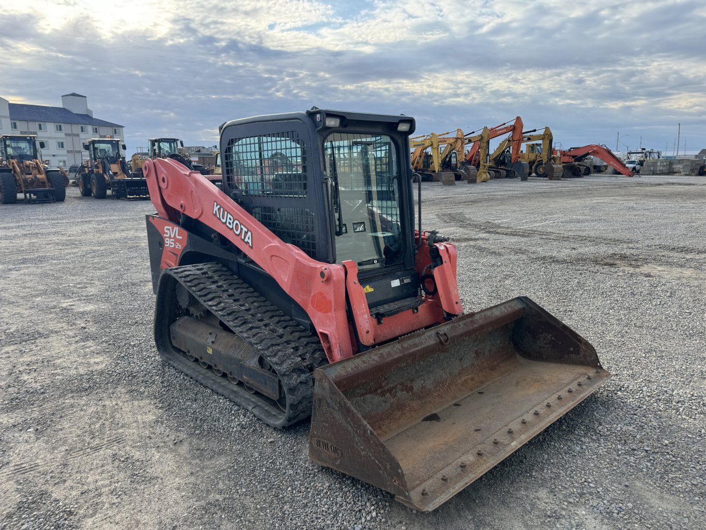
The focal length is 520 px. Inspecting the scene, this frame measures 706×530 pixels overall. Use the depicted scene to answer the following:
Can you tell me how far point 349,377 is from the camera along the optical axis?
10.4 feet

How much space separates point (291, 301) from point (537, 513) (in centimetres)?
233

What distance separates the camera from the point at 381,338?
4031 millimetres

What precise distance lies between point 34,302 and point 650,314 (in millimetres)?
8057

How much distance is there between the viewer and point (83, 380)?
4.69m

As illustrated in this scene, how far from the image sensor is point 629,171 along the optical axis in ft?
119

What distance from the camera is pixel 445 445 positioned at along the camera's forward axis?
324cm

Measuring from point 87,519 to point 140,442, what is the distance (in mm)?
796

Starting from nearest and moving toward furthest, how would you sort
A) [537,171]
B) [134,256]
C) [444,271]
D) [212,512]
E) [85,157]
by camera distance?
[212,512], [444,271], [134,256], [537,171], [85,157]

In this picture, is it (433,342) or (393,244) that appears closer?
(433,342)

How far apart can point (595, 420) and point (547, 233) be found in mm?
9464

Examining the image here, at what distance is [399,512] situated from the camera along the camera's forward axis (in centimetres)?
289

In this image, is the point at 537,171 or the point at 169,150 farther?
the point at 537,171

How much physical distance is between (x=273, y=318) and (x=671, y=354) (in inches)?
151

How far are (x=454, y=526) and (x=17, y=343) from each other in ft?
16.7

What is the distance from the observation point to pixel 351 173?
4117mm

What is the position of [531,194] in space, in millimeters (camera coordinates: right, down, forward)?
(8283, -3294, 24047)

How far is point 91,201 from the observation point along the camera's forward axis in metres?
22.9

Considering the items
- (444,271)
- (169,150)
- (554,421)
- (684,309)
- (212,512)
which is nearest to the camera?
(212,512)

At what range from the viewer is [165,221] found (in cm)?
562

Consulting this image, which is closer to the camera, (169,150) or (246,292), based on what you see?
(246,292)

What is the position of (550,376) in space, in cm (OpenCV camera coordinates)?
(157, 89, 412)

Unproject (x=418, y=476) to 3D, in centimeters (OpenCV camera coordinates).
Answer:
(37, 120, 294)
